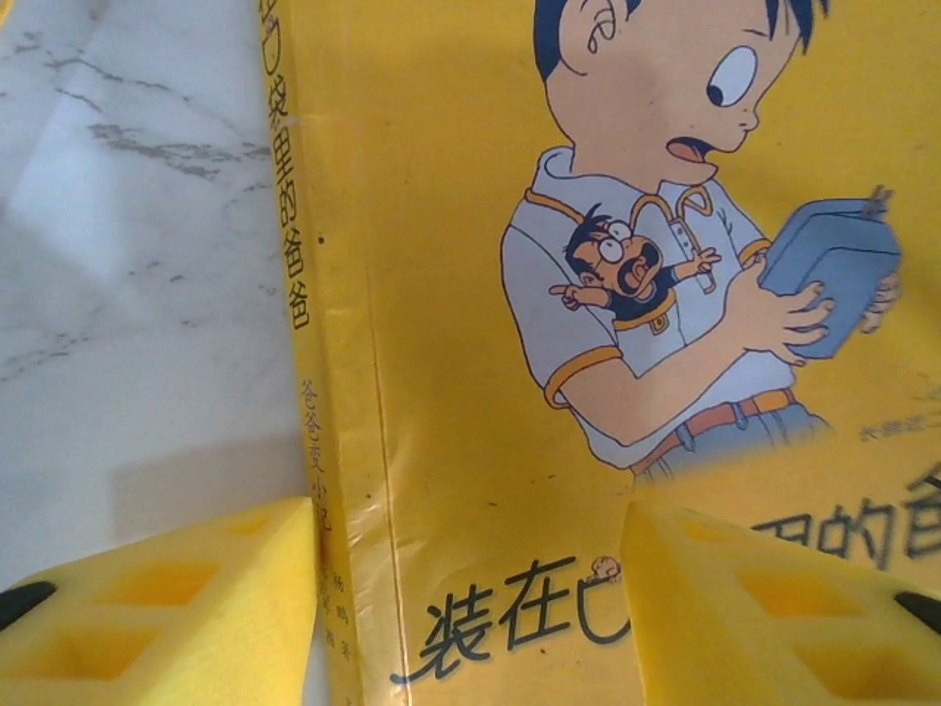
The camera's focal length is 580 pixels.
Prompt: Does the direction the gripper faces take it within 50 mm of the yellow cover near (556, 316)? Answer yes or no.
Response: Yes.

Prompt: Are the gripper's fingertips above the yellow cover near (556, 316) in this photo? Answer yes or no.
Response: No.

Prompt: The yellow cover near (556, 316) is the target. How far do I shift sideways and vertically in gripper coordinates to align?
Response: 15 mm right, 25 mm up.

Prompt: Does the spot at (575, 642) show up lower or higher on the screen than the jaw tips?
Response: Lower.

